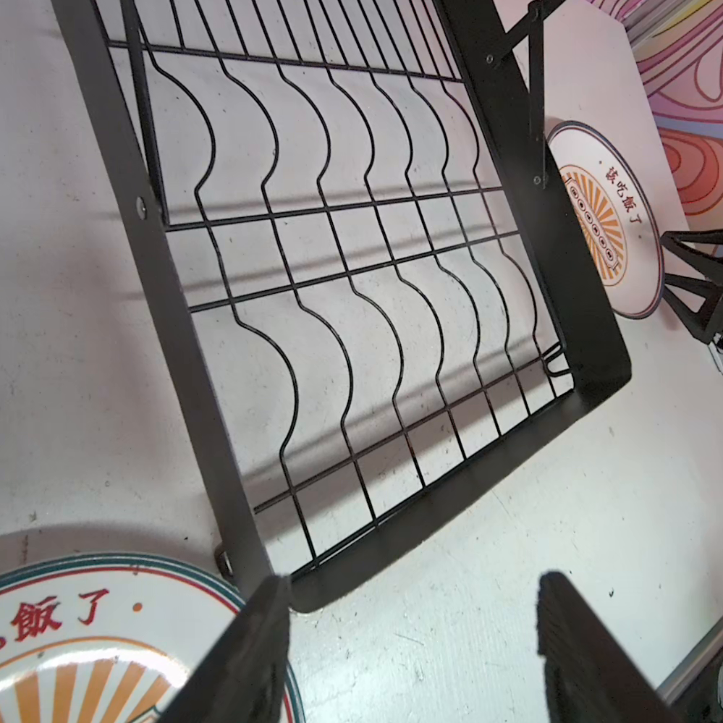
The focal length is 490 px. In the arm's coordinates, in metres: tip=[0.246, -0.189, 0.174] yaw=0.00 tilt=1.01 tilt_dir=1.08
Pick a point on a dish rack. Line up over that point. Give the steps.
Dish rack: at (389, 327)
Where the gripper would land: (198, 571)
Error right in the image ≈ 0.091 m
Error up in the image ≈ 0.123 m
Image right, in the arm's axes = (cos(yaw), sin(yaw)) = (cos(0.00), sin(0.00)) = (1.000, 0.000)
Image up, in the arm's axes = (-sin(yaw), cos(yaw)) = (0.000, 1.000)
Move = error right × image right + error up × image up = 0.091 × (1.000, 0.000) + 0.123 × (0.000, 1.000) = (0.091, 0.123) m
Goal = tip + move = (0.246, -0.189) + (0.091, 0.123) = (0.337, -0.066) m
Distance to move = √(0.091² + 0.123²) = 0.153 m
Lined up already (within 0.02 m)? 0.153 ≥ 0.02, so no
